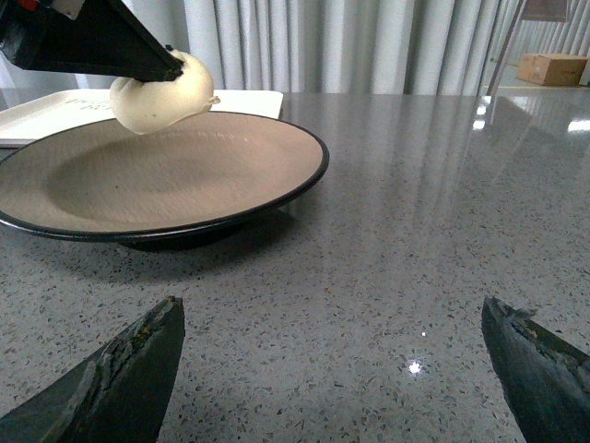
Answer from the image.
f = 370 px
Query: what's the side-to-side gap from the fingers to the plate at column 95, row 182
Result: 15.9 centimetres to the left
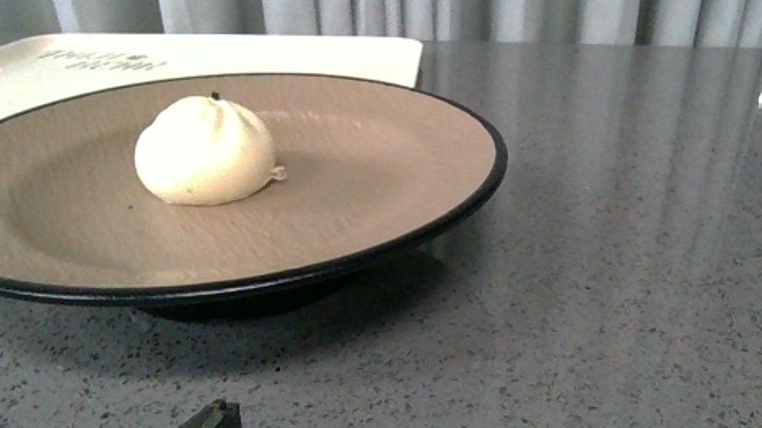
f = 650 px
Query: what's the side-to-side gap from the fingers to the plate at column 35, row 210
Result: 16.9 centimetres to the left
